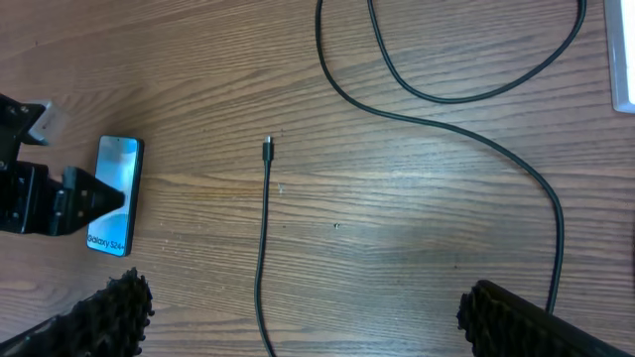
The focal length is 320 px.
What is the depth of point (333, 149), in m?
0.336
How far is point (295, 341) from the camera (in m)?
0.340
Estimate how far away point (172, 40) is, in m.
0.417
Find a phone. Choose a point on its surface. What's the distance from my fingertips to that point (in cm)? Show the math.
Where the fingertips would meet: pixel (314, 295), depth ≈ 9.5 cm
Phone: pixel (120, 154), depth ≈ 42.3 cm
Forward = object depth − fingertip depth = 42.3 − 9.5 = 32.8 cm
Right of the fingertips ≈ -25.6 cm
Down from the fingertips ≈ -6.5 cm
Distance = √(forward² + right² + down²) = √(32.8² + (-25.6)² + (-6.5)²) = 42.1 cm
